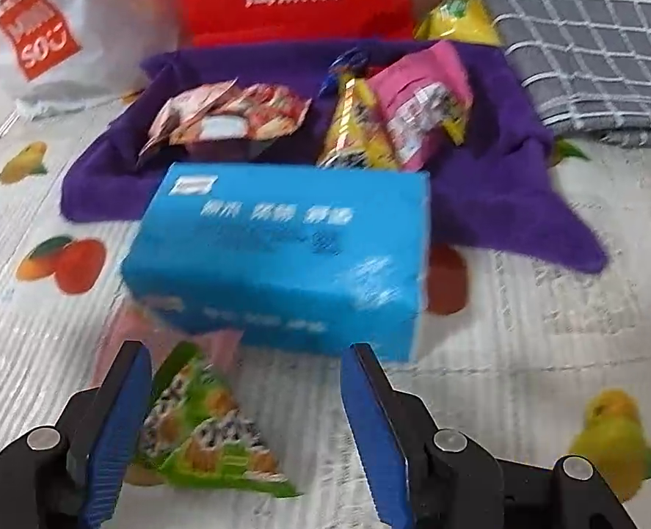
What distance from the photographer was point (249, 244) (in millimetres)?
217

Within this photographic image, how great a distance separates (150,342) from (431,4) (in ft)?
1.559

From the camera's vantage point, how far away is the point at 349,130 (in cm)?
28.4

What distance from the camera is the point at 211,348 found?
0.228 meters

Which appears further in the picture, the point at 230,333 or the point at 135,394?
the point at 230,333

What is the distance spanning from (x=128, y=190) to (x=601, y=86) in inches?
15.85

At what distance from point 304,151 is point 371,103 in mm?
70

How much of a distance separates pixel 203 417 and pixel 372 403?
110mm

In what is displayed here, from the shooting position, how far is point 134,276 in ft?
0.721

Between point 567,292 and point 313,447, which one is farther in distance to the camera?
point 567,292

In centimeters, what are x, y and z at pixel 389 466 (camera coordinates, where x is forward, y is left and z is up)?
(8.3, -1.4, -4.0)

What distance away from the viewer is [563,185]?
302 mm

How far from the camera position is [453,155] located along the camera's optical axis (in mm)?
321

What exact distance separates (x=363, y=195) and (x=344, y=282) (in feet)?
0.173

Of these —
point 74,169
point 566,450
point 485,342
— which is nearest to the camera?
point 566,450

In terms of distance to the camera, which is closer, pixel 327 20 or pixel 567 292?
pixel 567 292

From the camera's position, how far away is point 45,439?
0.069 m

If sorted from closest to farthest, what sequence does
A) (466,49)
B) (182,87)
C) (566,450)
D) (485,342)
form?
1. (566,450)
2. (485,342)
3. (466,49)
4. (182,87)

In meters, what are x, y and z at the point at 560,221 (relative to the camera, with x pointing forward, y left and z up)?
(0.249, -0.145, 0.023)

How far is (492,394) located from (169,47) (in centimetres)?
44.2

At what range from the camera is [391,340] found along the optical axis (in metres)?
0.218

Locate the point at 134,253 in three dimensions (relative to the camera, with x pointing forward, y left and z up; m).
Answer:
(0.224, 0.100, 0.005)

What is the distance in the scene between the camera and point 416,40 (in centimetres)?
38.3
